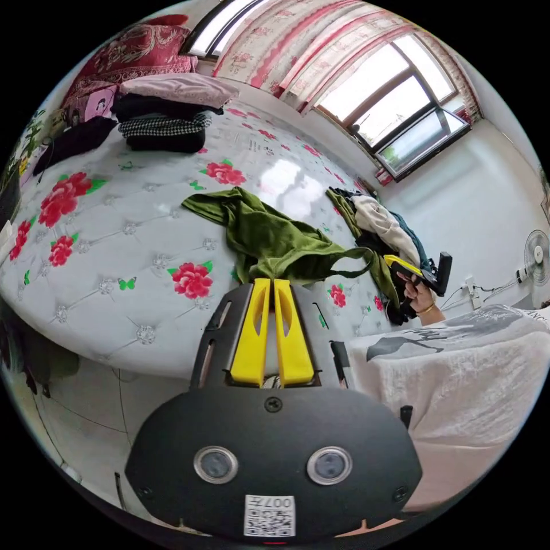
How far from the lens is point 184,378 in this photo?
9.54 inches

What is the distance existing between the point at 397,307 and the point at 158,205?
1.140 meters

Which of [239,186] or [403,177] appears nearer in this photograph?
[239,186]

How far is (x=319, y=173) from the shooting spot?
3.625ft

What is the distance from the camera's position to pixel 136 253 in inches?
10.85

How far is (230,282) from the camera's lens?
1.237 feet

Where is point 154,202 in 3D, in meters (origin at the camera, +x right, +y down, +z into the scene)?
(-0.333, -0.212, 0.338)

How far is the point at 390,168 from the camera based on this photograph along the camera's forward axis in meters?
1.555

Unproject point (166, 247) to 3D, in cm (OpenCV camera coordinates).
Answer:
(-25.7, -7.6, 32.2)

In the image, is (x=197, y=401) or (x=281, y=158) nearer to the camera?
(x=197, y=401)

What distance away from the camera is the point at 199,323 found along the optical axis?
0.299 m

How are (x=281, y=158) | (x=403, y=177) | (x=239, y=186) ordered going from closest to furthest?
(x=239, y=186) → (x=281, y=158) → (x=403, y=177)

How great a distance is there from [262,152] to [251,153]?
104 mm

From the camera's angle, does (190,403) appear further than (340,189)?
No

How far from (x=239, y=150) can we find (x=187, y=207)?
0.533 m

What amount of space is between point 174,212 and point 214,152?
423 mm

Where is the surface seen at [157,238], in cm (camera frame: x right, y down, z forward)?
(-28.2, -9.8, 31.6)

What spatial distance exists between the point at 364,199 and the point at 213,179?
961 mm

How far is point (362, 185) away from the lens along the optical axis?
78.46 inches

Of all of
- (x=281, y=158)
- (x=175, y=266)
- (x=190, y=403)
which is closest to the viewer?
(x=190, y=403)

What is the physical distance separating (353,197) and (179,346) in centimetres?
124.6

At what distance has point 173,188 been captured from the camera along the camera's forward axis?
0.383 meters

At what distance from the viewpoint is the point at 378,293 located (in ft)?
2.611
